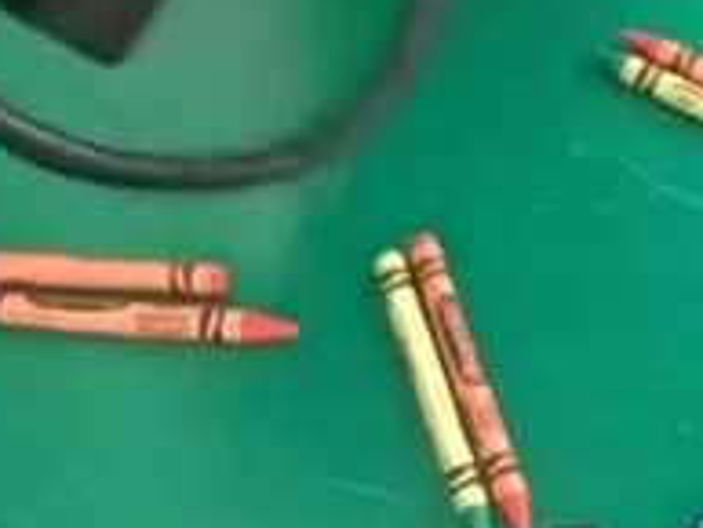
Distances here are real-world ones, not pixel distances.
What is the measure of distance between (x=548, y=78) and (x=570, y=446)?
120mm

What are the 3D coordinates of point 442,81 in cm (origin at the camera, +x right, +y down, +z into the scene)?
(2.9, -5.5, 36.7)

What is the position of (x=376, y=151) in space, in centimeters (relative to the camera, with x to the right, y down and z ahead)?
(0.9, -3.3, 35.7)

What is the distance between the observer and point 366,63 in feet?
1.23

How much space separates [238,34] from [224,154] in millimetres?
46

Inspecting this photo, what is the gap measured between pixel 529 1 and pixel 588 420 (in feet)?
0.47

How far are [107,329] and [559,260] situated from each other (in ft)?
0.41

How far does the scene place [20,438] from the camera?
327 mm

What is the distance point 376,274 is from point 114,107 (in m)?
0.10

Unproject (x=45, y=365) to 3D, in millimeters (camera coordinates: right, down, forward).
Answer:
(-80, 28, 337)

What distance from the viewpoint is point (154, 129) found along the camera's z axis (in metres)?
0.37

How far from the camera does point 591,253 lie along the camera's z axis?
12.98 inches

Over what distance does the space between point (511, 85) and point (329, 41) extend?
5.8 cm

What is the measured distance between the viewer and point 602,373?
0.31m

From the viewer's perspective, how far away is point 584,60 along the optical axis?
36.4 cm

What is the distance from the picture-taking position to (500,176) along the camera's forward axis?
1.139 feet

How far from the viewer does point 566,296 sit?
1.064 ft

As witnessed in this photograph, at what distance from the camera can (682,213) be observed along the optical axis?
0.33 meters

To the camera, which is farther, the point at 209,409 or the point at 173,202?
the point at 173,202
